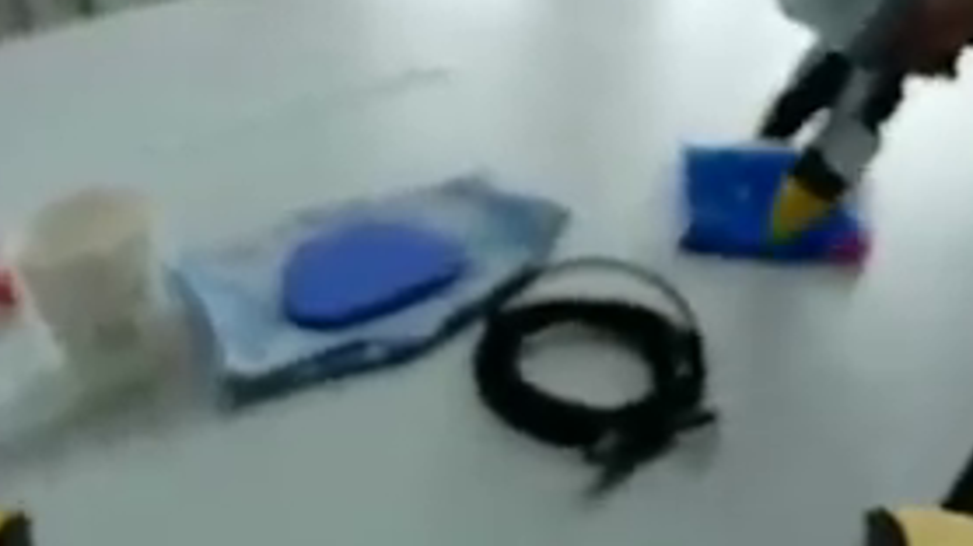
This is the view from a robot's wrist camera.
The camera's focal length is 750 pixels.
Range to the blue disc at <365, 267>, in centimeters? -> 41.1 centimeters
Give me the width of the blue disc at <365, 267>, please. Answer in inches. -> 4.1 inches
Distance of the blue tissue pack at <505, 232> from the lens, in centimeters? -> 44.0 centimeters
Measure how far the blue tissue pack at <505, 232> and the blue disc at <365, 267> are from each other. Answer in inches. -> 3.4 inches
